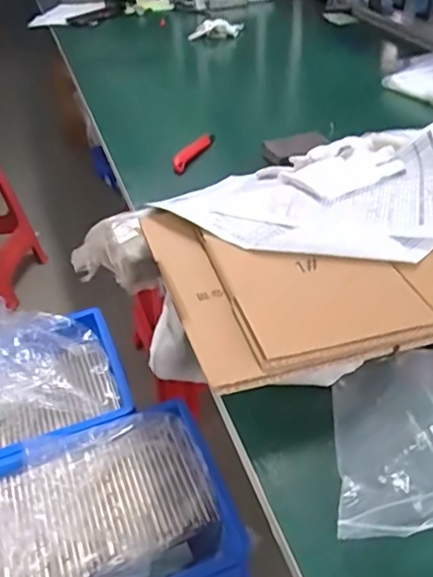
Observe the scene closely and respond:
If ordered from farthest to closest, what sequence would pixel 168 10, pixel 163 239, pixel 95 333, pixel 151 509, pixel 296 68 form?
1. pixel 296 68
2. pixel 168 10
3. pixel 95 333
4. pixel 151 509
5. pixel 163 239

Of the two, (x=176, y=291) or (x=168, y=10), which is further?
(x=168, y=10)

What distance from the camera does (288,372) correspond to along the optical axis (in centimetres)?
46.3

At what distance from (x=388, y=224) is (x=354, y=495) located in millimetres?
307

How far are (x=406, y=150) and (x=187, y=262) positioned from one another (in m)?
0.332

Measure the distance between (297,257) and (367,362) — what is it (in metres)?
0.126

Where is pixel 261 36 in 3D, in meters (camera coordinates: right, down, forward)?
(0.135, -0.743, 1.715)

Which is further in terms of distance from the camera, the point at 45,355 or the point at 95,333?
the point at 95,333

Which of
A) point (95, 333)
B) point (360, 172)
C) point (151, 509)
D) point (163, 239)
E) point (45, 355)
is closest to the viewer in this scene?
point (163, 239)

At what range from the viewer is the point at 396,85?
3.520ft

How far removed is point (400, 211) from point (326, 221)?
8.4cm

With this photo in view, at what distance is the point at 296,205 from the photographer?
63.4 cm

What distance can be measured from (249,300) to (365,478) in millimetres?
186

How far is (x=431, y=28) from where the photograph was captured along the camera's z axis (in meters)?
1.300

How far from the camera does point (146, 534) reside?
2.480 ft

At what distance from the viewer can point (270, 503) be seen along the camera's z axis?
1.383ft

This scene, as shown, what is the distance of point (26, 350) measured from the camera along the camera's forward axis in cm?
96.2

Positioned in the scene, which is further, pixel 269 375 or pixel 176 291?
pixel 176 291

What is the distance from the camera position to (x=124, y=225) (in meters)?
0.685

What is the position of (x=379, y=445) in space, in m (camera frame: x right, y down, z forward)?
(0.129, 0.124, 0.433)

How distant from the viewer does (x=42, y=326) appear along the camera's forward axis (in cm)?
108.0

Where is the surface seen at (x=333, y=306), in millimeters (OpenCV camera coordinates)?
(110, 18, 526)

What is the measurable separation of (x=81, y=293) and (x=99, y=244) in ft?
4.717
